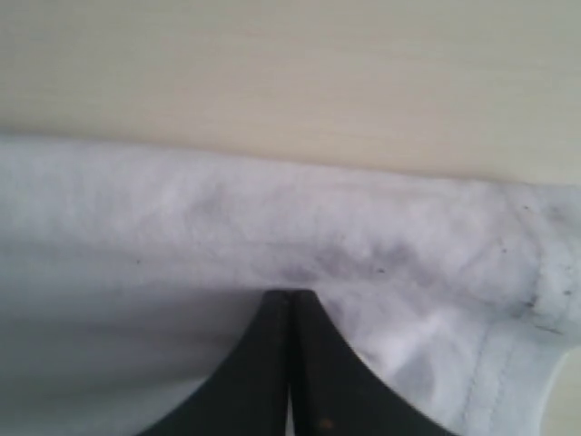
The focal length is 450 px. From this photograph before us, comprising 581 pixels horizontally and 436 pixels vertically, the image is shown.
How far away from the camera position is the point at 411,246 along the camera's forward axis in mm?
120

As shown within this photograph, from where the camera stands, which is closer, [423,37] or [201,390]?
[201,390]

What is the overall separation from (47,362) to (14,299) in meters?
0.02

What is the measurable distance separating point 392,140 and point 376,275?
0.123ft

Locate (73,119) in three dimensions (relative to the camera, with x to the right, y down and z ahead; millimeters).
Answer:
(-59, -22, 123)

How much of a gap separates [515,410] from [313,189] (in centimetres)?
8.1

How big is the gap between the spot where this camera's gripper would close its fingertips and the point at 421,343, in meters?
0.04

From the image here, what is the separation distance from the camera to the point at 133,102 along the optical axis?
0.12 meters

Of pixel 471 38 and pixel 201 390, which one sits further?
pixel 471 38

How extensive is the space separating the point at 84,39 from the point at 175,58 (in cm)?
2.5

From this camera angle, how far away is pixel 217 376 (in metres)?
0.08

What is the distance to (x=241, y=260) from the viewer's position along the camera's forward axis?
119mm

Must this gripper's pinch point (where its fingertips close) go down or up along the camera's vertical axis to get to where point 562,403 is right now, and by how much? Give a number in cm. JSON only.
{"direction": "down", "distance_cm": 2.5}

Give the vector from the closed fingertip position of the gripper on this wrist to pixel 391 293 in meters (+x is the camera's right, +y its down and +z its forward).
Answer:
(0.028, -0.007, 0.002)

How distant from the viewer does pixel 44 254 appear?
0.378ft

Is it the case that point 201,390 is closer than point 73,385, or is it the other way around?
point 201,390

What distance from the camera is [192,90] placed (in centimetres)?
12.4

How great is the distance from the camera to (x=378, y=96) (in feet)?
0.41

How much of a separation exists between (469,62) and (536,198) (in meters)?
0.04

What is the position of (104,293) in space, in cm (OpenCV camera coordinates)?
(-4.8, 2.4, 11.7)

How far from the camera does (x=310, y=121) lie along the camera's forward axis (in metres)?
0.12

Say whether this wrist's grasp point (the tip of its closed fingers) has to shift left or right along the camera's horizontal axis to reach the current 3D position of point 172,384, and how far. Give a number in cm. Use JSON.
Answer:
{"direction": "left", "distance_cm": 3.1}

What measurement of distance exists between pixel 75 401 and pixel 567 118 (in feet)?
0.50

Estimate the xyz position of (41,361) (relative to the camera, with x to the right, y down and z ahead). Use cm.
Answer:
(-6.5, 4.2, 11.8)

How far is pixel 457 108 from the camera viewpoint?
0.408ft
